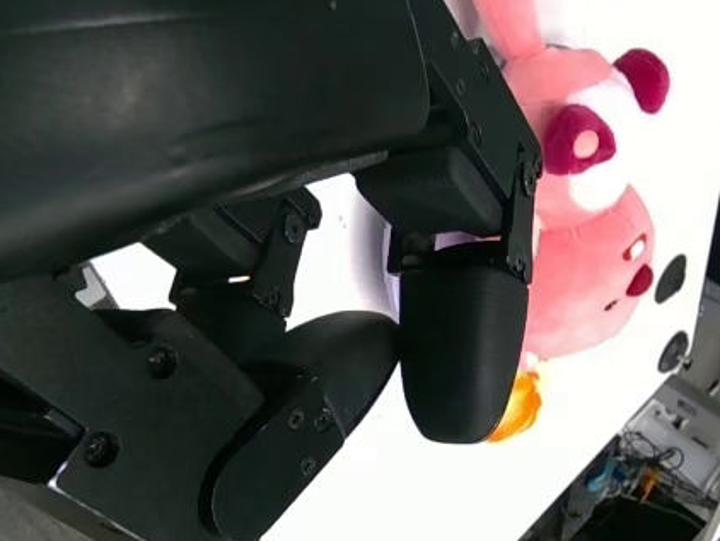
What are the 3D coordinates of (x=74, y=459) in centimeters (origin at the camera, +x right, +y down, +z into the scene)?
(-3.2, 2.1, 7.8)

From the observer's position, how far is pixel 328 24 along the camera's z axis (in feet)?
0.248

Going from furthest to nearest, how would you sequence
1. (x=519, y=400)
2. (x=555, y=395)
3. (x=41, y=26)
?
(x=555, y=395)
(x=519, y=400)
(x=41, y=26)

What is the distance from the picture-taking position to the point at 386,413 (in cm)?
45.3

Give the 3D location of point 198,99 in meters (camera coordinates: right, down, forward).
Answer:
(-0.014, -0.015, 0.063)

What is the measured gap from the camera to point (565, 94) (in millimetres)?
312

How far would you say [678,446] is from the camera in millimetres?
2428

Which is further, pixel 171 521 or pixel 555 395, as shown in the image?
pixel 555 395

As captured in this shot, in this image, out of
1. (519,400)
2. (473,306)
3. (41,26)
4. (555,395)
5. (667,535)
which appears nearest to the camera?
(41,26)

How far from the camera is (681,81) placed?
51.6 centimetres

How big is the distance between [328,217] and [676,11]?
31.5 cm

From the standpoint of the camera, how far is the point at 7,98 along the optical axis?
0.177ft

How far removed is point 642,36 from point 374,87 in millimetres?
445

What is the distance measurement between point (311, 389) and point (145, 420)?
36 mm

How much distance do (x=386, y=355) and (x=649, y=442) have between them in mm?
2659

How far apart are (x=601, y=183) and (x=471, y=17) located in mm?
110

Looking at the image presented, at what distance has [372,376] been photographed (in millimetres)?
136

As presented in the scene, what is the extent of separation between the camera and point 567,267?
340 millimetres

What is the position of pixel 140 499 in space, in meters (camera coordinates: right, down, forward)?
(-0.027, 0.029, 0.086)

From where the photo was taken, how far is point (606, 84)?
1.045 feet

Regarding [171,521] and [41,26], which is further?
[171,521]

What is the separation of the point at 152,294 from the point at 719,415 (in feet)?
4.326

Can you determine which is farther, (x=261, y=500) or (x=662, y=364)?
(x=662, y=364)
